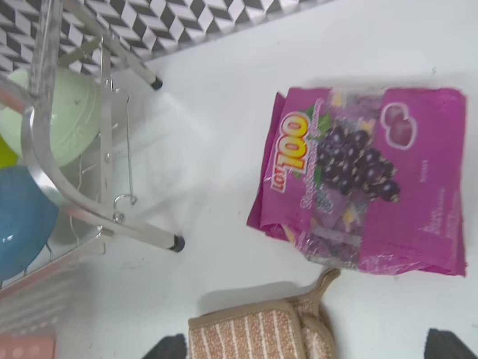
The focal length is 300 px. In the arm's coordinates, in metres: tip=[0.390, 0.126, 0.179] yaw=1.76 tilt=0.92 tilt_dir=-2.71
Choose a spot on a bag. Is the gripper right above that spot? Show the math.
Bag: at (369, 179)
Spot straight below the gripper: (350, 326)
Gap right in the image: about 0.029 m
Gap up in the image: about 0.092 m
Image right, in the arm's axes = (cos(yaw), sin(yaw)) = (cos(1.76), sin(1.76)) = (-0.188, 0.982)
Image up, in the arm's axes = (-sin(yaw), cos(yaw)) = (-0.982, -0.188)
Move = gap right * image right + gap up * image up = 0.029 * (-0.188, 0.982) + 0.092 * (-0.982, -0.188) = (-0.096, 0.011) m
Target = tip + move = (0.390, 0.126) + (-0.096, 0.011) = (0.294, 0.137) m
Distance to move = sqrt((-0.096)^2 + 0.011^2) = 0.097 m
Lined up (within 0.02 m)? 0.097 >= 0.02, so no
